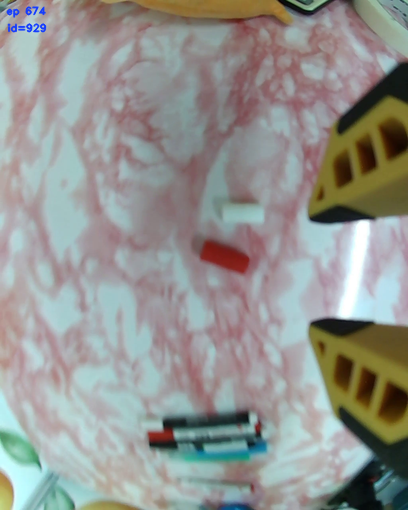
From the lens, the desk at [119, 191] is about twenty-two centimetres away.
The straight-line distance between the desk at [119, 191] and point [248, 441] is thirty-one centimetres.
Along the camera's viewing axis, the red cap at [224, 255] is twenty centimetres out.
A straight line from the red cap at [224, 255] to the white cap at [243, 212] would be four centimetres long.
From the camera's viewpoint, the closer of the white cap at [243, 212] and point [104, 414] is the white cap at [243, 212].
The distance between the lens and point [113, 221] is twenty-three centimetres.
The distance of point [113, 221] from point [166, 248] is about five centimetres.
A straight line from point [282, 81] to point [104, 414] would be forty-three centimetres long.
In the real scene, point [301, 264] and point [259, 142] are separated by ten centimetres, point to point.
